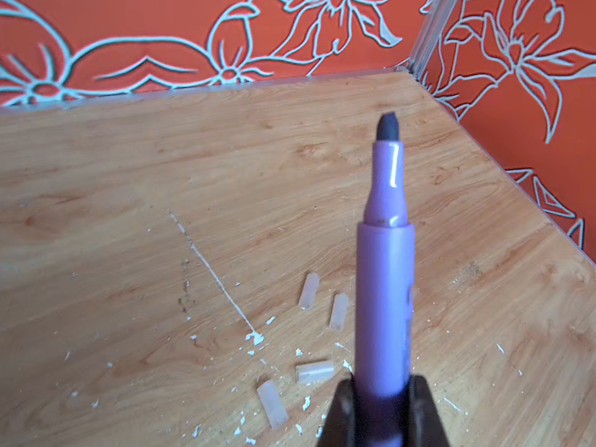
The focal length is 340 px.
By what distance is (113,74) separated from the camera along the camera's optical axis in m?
0.527

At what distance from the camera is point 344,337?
37.9cm

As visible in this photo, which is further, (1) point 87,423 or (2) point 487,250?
(2) point 487,250

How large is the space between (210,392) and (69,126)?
349 millimetres

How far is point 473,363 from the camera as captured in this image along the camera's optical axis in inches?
14.91

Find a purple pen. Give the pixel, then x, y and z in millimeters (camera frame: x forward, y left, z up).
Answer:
(385, 279), at (80, -22, -13)

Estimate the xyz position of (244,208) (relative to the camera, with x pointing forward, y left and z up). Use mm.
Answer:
(455, 62, 19)

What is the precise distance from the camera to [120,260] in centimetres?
39.5

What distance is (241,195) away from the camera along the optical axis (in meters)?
0.465

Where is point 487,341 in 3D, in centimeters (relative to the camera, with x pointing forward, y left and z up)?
(39.7, -24.2, -14.3)

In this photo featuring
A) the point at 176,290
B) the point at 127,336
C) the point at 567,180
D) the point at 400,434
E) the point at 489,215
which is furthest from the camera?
the point at 567,180

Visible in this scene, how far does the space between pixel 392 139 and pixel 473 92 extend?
30.04 inches

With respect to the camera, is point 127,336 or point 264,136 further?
point 264,136

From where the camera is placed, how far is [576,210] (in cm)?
56.9

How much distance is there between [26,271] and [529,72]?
786 millimetres

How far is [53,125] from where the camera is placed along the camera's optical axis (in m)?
0.478

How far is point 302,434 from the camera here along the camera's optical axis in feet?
1.066

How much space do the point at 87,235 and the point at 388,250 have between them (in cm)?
39.9
